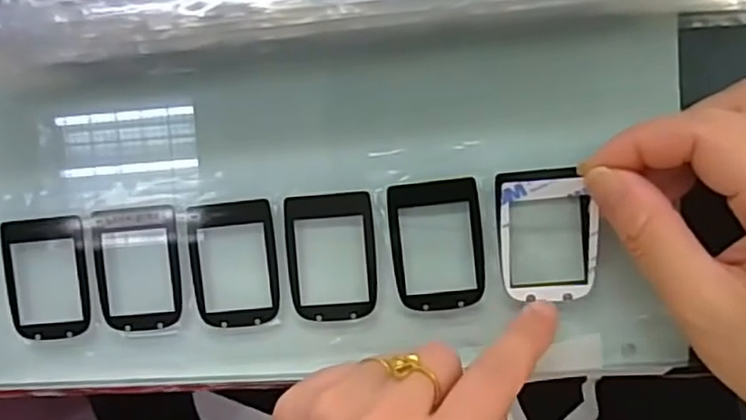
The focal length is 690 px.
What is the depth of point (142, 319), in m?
0.29
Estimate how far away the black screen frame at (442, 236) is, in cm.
27.5
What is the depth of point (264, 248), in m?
0.28
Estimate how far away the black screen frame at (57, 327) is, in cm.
29.2
